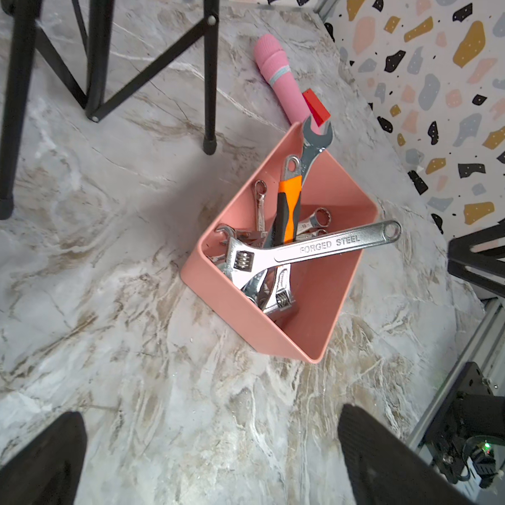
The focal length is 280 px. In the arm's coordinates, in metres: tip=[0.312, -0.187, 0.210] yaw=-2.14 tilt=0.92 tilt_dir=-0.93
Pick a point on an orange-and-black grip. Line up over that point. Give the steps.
Orange-and-black grip: pixel (289, 197)
Going straight down, the gripper lands at: (124, 398)
Gap right in the image ≈ 0.145 m
Gap up in the image ≈ 0.190 m
Image right, in the arm's axes = (cos(yaw), sin(yaw)) = (cos(-2.14), sin(-2.14)) = (-0.539, -0.842)
Image up, in the arm's axes = (-sin(yaw), cos(yaw)) = (0.842, -0.539)
Move = gap right × image right + gap up × image up = 0.145 × (-0.539, -0.842) + 0.190 × (0.842, -0.539) = (0.082, -0.224) m
Goal = tip + move = (0.312, -0.187) + (0.082, -0.224) = (0.394, -0.411) m
Length of the move = √(0.082² + (-0.224)²) = 0.239 m
Lined up to begin with (within 0.02 m)? 0.239 ≥ 0.02, so no
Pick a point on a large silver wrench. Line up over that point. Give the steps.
Large silver wrench: pixel (249, 260)
Going straight down, the gripper lands at: (124, 398)
Gap right in the image ≈ 0.109 m
Gap up in the image ≈ 0.125 m
Image right, in the arm's axes = (cos(yaw), sin(yaw)) = (cos(-2.14), sin(-2.14)) = (-0.539, -0.842)
Image up, in the arm's axes = (-sin(yaw), cos(yaw)) = (0.842, -0.539)
Move = gap right × image right + gap up × image up = 0.109 × (-0.539, -0.842) + 0.125 × (0.842, -0.539) = (0.046, -0.159) m
Goal = tip + move = (0.312, -0.187) + (0.046, -0.159) = (0.358, -0.346) m
Length of the move = √(0.046² + (-0.159)²) = 0.166 m
Lined up to begin with (within 0.02 m)? 0.166 ≥ 0.02, so no
